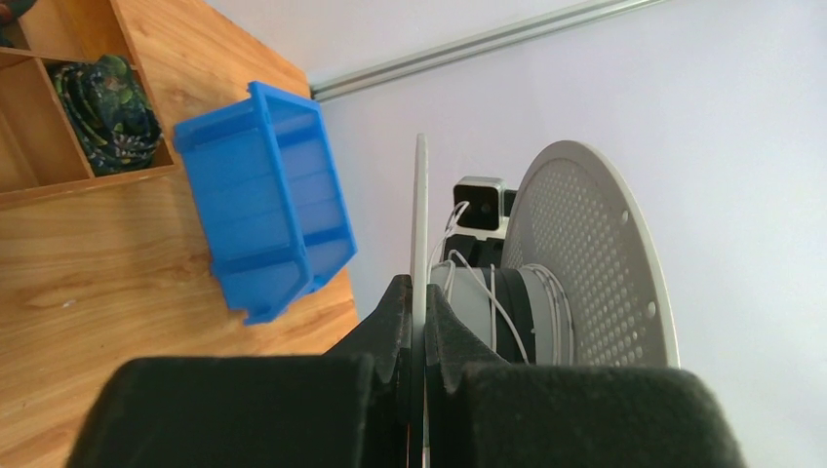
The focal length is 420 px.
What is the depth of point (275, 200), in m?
0.424
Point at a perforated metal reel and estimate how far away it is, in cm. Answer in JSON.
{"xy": [578, 233], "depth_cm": 16.1}
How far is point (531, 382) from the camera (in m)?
0.033
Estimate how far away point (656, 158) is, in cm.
78.3
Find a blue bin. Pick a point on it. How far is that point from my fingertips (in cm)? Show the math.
Where the fingertips would meet: pixel (419, 290), depth ≈ 14.9 cm
Blue bin: pixel (254, 146), depth ≈ 42.1 cm
Ahead = object depth − fingertip depth = 42.1 − 14.9 = 27.2 cm
Right of the fingertips ≈ -16.7 cm
Down from the fingertips ≈ -11.0 cm
Straight-line distance = √(ahead² + right² + down²) = √(27.2² + (-16.7)² + (-11.0)²) = 33.8 cm
